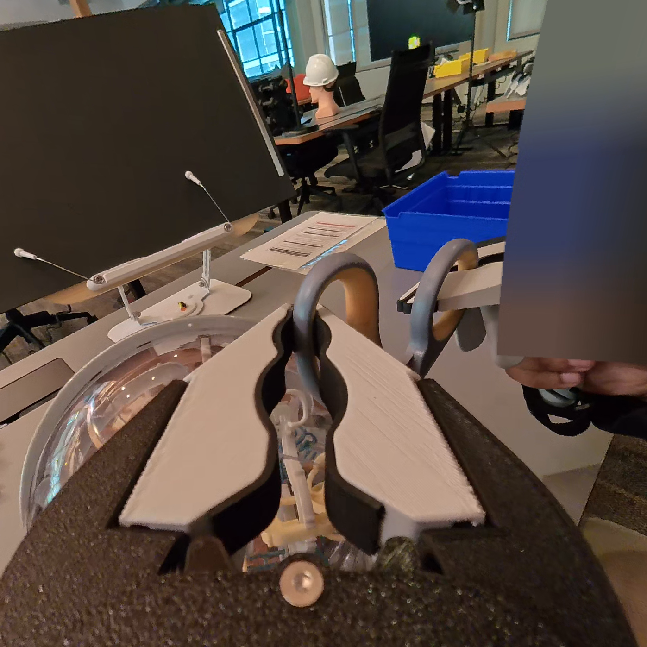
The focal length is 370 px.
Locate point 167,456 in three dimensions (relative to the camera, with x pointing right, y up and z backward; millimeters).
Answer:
(-32, -27, -72)

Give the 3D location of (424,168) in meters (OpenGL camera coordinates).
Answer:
(0.977, 1.515, -3.826)

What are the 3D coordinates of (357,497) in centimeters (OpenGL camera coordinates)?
(0.6, -3.2, -6.7)

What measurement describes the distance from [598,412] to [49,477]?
0.324 meters

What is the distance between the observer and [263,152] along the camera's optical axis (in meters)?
0.595

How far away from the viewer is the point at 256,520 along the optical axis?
69mm

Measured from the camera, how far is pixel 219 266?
80.6 centimetres

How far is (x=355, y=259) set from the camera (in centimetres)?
13.2

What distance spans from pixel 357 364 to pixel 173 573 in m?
0.063

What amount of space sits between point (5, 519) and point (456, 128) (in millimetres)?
5489

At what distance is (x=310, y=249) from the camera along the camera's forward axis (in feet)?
2.620

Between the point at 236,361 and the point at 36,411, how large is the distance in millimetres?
548

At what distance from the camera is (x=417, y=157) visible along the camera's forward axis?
2.623 metres

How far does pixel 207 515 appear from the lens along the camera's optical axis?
6.1 centimetres

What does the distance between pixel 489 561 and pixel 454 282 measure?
150 mm

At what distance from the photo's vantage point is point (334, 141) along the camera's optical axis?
2.929 meters

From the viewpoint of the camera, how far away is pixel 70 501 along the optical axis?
0.062 metres
